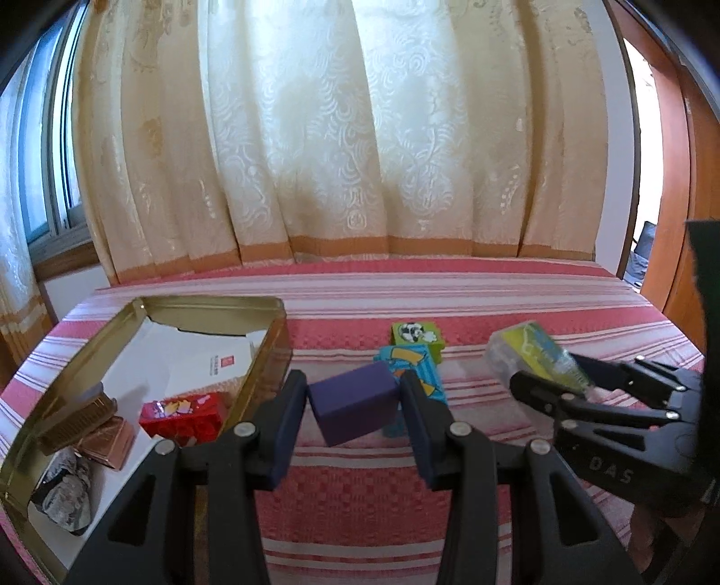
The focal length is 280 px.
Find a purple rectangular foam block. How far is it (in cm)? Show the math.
Pixel: (356, 403)
Endpoints: (315, 417), (398, 387)
Apparent size = sqrt((398 - 315)**2 + (417 - 387)**2) = 88 px
Physical size ~ 3.7 cm
Depth = focal length * physical size / apparent size = 280 * 3.7 / 88 = 11.8 cm
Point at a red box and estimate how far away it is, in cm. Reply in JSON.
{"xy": [181, 419], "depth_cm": 13.9}
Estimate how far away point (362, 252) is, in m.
0.442
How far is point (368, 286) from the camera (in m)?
0.367
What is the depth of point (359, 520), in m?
0.122
